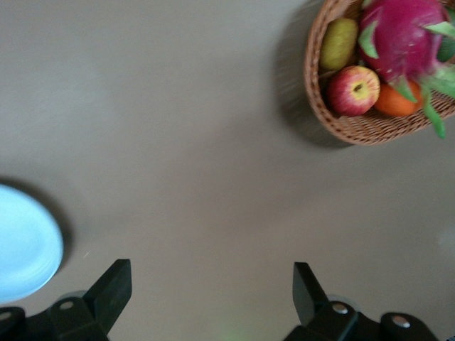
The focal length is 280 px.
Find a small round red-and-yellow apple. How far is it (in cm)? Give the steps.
Position in the image: (352, 89)
Edges: (336, 73), (370, 107)
Size in pixels = sqrt((370 - 336)**2 + (107 - 73)**2) = 48 px
Physical size ~ 6.9 cm
Distance = focal length * physical size / size in pixels = 280 * 6.9 / 48 = 40.2 cm
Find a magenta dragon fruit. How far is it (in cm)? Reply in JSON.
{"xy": [402, 31], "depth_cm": 34.0}
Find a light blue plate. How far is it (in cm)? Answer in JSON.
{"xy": [30, 234], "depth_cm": 42.4}
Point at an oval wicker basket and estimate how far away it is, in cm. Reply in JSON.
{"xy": [372, 128], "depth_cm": 44.0}
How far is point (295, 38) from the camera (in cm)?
41.6
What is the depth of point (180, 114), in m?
0.420
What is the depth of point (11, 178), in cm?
40.3
